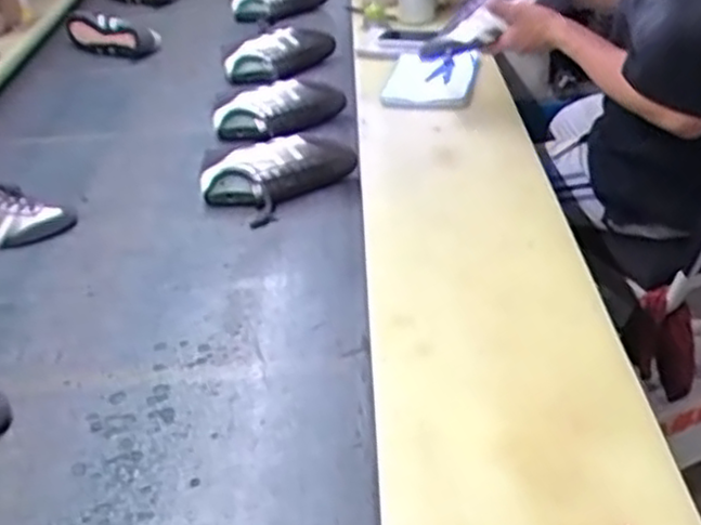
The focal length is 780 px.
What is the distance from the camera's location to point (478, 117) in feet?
4.252

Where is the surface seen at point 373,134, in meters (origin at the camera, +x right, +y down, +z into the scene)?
(0.036, -0.202, 1.230)

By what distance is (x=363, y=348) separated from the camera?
91.6cm

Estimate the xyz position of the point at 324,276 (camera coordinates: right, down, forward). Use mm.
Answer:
(-34, 19, 1031)

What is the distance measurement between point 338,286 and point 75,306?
0.346 meters

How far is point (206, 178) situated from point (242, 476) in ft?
1.791

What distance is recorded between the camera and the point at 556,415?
2.523 feet

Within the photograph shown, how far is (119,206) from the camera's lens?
1.204 m

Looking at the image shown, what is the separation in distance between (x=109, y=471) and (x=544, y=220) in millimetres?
610

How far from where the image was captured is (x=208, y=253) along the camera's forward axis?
1088 millimetres

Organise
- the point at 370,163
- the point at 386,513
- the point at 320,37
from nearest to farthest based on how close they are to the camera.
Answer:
the point at 386,513
the point at 370,163
the point at 320,37

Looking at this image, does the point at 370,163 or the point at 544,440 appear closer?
the point at 544,440

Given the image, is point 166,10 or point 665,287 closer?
point 665,287

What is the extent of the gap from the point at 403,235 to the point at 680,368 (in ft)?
1.730

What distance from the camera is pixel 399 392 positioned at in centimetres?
80.1

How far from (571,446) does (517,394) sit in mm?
84

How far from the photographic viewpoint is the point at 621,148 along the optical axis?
1185 mm

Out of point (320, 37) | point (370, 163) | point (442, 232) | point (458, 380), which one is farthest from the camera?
point (320, 37)

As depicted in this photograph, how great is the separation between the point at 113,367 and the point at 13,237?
1.151ft

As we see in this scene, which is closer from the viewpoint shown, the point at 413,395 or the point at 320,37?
the point at 413,395

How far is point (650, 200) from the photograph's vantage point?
1.161m

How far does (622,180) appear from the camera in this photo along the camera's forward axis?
3.901 ft

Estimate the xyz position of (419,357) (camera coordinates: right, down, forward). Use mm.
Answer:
(75, 103, 841)
